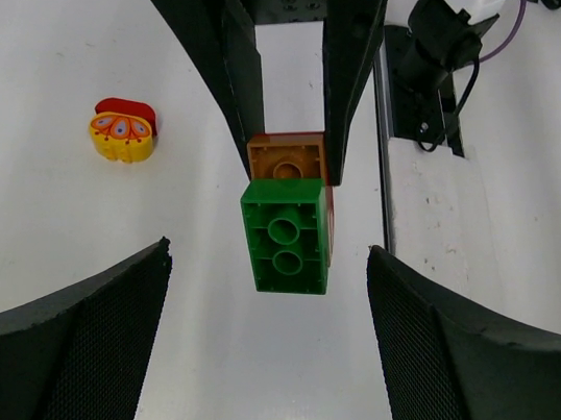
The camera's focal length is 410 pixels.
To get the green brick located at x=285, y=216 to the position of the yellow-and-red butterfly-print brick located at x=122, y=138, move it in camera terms 167mm left, 73mm up and 261mm forward.
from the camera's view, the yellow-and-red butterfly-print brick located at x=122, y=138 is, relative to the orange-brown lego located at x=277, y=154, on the left.
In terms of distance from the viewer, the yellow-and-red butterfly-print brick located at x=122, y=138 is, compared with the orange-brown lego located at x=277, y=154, farther.
